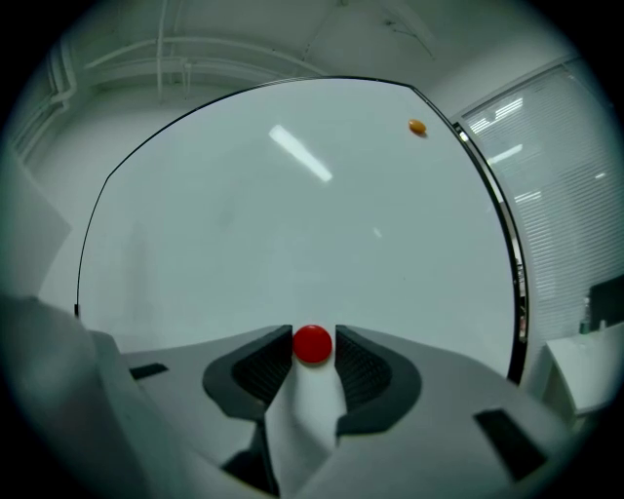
**What distance separates the red magnet at pixel (313,344) from the camera? Give it in cm. No need to be exact. Answer in JSON.**
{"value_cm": 10}

**What distance separates the point at (273,191) from the camera? Give it in cm. No need to be exact. Answer in JSON.**
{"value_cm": 14}

**What distance separates the point at (389,247) from the camera? Give it in cm. No need to be exact. Answer in JSON.**
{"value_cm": 12}

**What distance separates the point at (284,198) from the camera? Give it in cm. No need to be exact. Answer in JSON.**
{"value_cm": 14}

**What distance separates the point at (234,163) from the camera? Give it in cm. No need to be exact. Answer in JSON.**
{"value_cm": 16}

